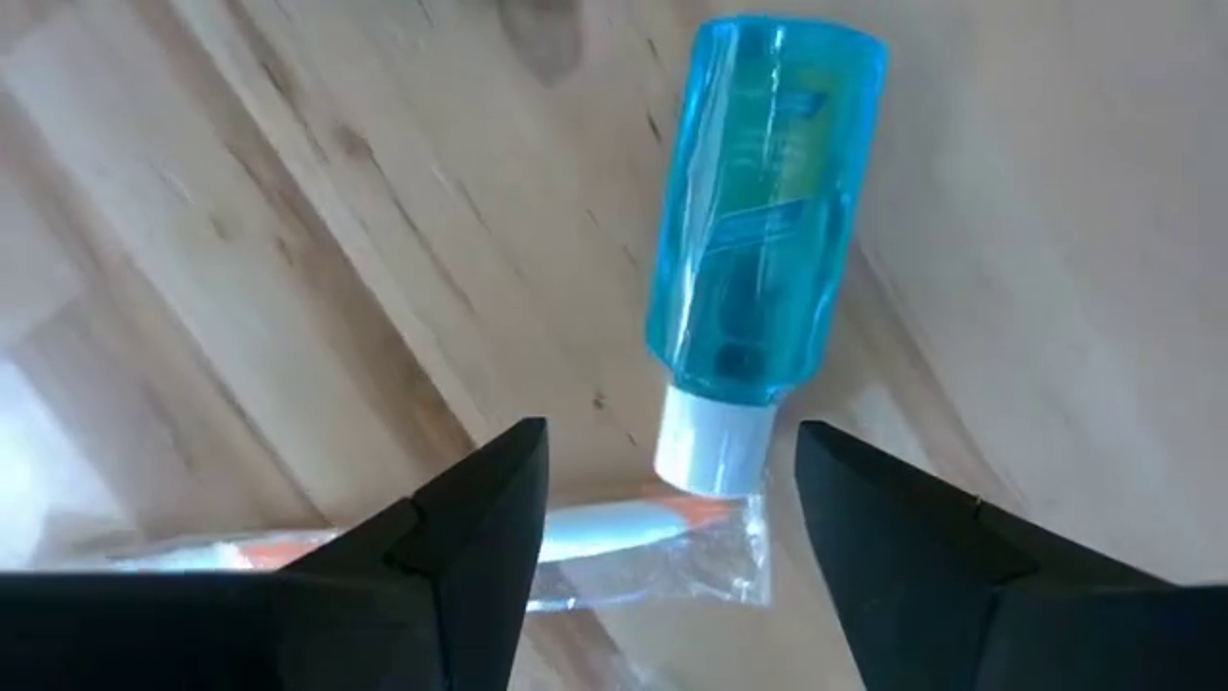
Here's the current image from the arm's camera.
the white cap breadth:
1 inch
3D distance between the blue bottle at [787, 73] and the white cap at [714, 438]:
3 inches
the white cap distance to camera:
5 inches
